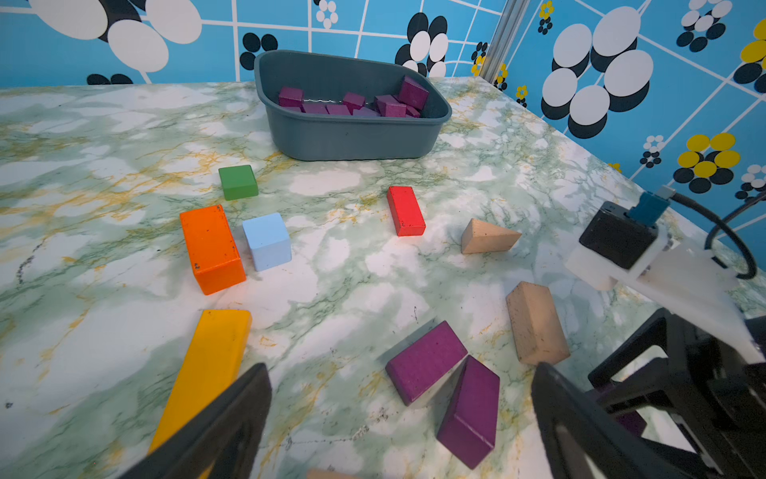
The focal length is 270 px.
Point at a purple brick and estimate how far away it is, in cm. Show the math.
Location: (469, 424)
Endpoints: (449, 404), (496, 422)
Size in pixels = √((496 − 449)² + (422 − 404)²) = 50 px
Actual size ≈ 3.3 cm
Depth = focal length × actual size / size in pixels = 270 × 3.3 / 50 = 17.8 cm
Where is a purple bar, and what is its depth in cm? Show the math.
Location: (419, 366)
Endpoints: (395, 386), (458, 338)
Size in pixels = √((458 − 395)² + (386 − 338)²) = 79 px
Actual size ≈ 6.0 cm
Depth = focal length × actual size / size in pixels = 270 × 6.0 / 79 = 20.5 cm
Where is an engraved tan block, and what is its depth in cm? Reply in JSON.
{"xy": [538, 333], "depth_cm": 22.0}
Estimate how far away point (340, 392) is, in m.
0.19
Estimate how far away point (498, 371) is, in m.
0.22
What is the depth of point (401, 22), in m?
0.53
